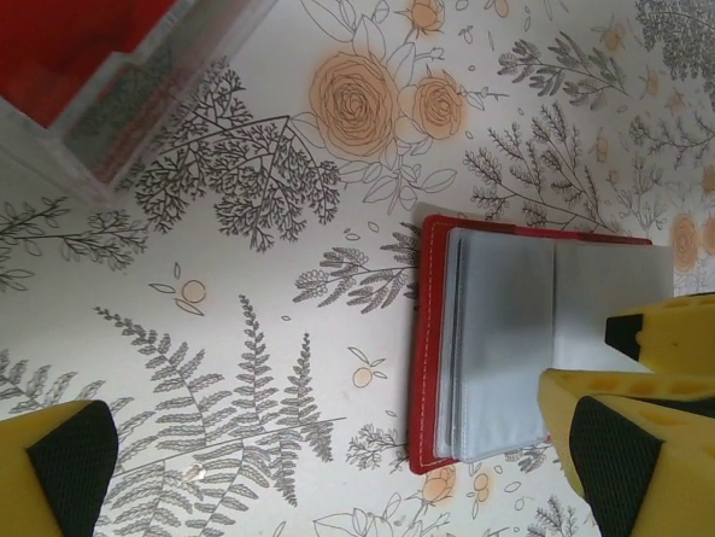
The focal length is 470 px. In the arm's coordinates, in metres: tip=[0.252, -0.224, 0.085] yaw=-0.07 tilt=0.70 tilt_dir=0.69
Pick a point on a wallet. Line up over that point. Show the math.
Wallet: at (517, 301)
Going straight down, the gripper lands at: (228, 356)
Error right in the image ≈ 0.128 m
Error up in the image ≈ 0.011 m
Image right, in the arm's axes = (cos(yaw), sin(yaw)) = (cos(-0.07), sin(-0.07)) = (0.998, -0.070)
Image up, in the arm's axes = (-sin(yaw), cos(yaw)) = (0.070, 0.998)
Move = error right * image right + error up * image up = 0.128 * (0.998, -0.070) + 0.011 * (0.070, 0.998) = (0.129, 0.002) m
New position = tip + move = (0.252, -0.224) + (0.129, 0.002) = (0.381, -0.222) m
Length of the move = sqrt(0.129^2 + 0.002^2) = 0.129 m
Already lined up (within 0.02 m)? 0.129 >= 0.02, so no
